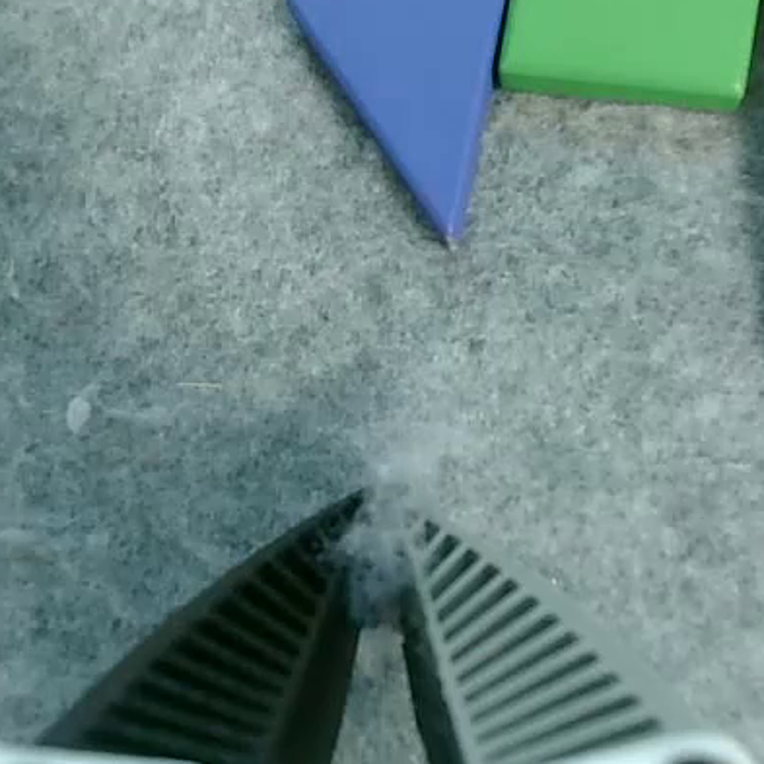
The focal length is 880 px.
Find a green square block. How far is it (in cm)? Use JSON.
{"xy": [634, 4], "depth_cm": 12.8}
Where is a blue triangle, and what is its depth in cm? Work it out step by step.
Location: (401, 18)
Edge pixels: (314, 47), (492, 78)
Apparent span = √((492 − 314)² + (78 − 47)²) = 181 px
Physical span ≈ 2.8 cm
Depth = focal length × physical span / apparent span = 880 × 2.8 / 181 = 13.6 cm
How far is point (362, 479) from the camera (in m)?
0.137
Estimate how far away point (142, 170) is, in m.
0.148
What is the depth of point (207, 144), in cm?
14.7
